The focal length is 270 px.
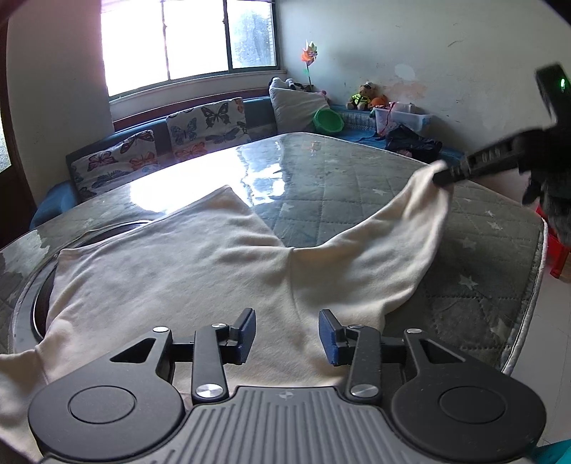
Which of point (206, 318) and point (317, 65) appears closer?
point (206, 318)

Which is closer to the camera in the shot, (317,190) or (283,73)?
(317,190)

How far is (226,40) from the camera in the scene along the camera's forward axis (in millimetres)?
2187

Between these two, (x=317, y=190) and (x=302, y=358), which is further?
(x=317, y=190)

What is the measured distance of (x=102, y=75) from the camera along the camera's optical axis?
3.947 feet

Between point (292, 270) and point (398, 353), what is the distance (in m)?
0.136

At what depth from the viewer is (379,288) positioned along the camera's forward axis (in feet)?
0.658

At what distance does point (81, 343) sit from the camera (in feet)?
0.542

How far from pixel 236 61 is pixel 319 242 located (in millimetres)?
3089

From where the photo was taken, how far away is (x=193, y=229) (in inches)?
11.76

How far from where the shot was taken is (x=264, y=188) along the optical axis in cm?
39.3

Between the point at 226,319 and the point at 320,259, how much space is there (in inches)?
3.66

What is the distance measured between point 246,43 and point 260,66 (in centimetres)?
35.7

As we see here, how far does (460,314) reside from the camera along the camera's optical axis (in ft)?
0.579

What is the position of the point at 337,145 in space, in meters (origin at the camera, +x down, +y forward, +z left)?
(-0.254, 0.592, -0.117)

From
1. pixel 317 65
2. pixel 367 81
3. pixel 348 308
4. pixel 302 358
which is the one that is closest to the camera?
pixel 302 358

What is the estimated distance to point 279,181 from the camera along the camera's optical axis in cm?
41.4

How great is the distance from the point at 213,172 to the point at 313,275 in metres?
0.358

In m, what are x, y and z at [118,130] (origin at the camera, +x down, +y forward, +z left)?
(-0.951, 1.605, 1.336)

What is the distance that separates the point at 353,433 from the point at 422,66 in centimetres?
234.1

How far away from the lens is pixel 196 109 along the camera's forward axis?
1610 mm

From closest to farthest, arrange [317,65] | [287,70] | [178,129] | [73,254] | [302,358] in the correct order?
1. [302,358]
2. [73,254]
3. [178,129]
4. [317,65]
5. [287,70]

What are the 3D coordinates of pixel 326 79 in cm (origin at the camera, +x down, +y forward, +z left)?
(-178.9, 231.3, -40.1)
